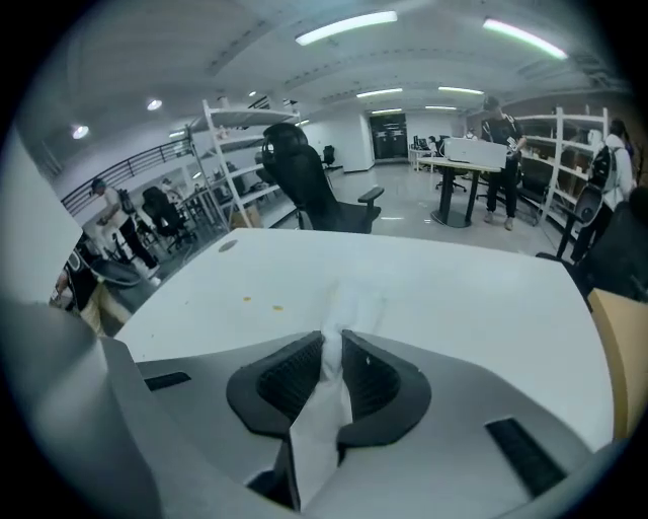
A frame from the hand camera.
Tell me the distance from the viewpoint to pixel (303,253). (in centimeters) 25.9 centimetres
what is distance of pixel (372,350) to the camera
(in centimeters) 7.8 centimetres
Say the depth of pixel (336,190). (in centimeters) 386.6 centimetres
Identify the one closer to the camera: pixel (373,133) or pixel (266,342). Pixel (266,342)
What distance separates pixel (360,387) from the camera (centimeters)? 7.7 centimetres
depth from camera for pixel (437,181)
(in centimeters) 311.7 centimetres
